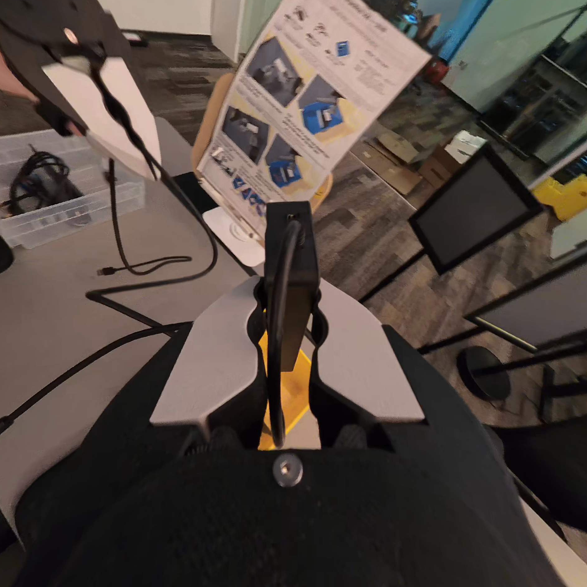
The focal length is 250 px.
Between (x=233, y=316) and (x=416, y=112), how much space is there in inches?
216.11

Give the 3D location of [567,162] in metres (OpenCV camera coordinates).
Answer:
(2.852, -1.369, 2.661)

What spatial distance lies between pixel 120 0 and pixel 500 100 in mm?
6153

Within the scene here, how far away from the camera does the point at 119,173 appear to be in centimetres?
66.9

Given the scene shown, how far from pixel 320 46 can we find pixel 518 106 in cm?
658.5

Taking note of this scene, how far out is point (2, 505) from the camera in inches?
14.33

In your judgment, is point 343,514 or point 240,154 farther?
point 240,154

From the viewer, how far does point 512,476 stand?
3.283 ft

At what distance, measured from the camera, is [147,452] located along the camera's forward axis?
0.056 meters

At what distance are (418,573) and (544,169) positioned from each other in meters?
6.983

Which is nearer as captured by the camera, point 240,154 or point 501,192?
point 240,154

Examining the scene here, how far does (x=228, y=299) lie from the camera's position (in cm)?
10.9

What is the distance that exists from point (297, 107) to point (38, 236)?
0.598m

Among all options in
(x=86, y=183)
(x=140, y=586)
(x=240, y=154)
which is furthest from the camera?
(x=86, y=183)

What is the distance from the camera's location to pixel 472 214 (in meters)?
0.739

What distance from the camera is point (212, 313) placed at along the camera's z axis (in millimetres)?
100

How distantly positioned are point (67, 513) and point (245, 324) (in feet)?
0.202

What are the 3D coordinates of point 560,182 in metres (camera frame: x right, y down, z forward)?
(4.290, -1.774, 4.099)

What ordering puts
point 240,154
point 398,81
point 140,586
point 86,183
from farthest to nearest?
point 86,183 > point 240,154 > point 398,81 > point 140,586

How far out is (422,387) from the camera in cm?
7.1

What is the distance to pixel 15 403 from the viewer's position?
419 mm

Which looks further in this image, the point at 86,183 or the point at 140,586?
the point at 86,183

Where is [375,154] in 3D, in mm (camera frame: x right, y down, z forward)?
(938, -1590, 2909)
